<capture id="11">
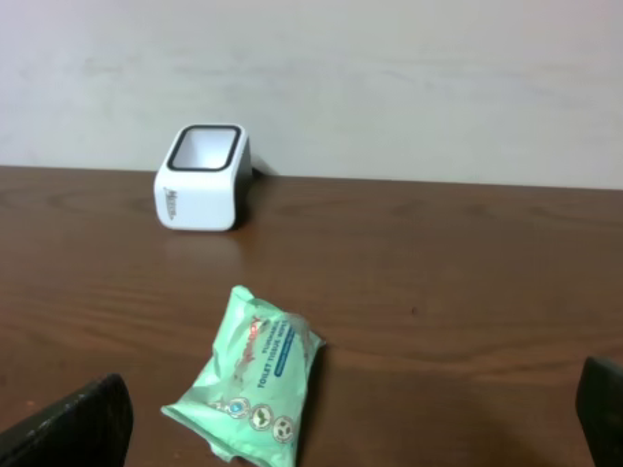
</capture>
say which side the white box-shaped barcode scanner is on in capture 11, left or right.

left

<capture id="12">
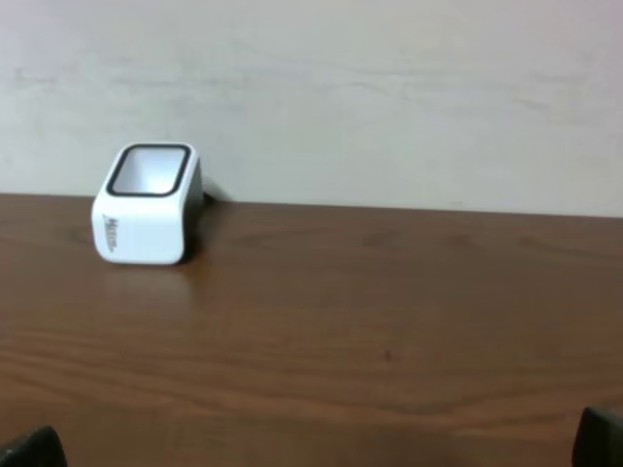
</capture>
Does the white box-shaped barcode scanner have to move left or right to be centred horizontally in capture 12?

right

